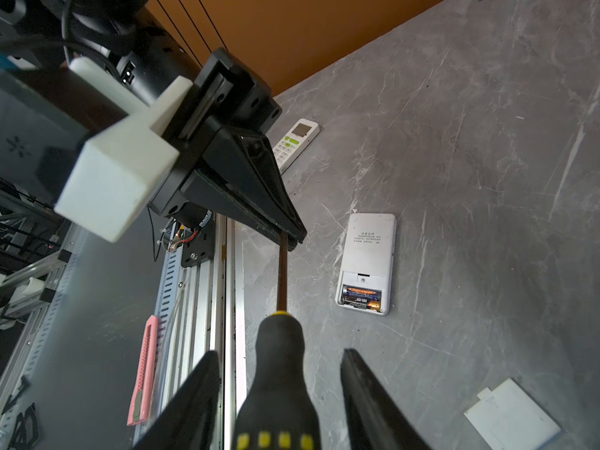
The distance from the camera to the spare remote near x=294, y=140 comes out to 49.4 cm.
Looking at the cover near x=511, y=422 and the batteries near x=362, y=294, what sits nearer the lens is the cover.
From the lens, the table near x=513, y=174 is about 32.5 cm away.
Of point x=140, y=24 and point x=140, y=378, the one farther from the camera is point x=140, y=378.
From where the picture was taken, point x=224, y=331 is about 38.0 cm away.
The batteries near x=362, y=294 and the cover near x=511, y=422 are 15.0 cm apart.
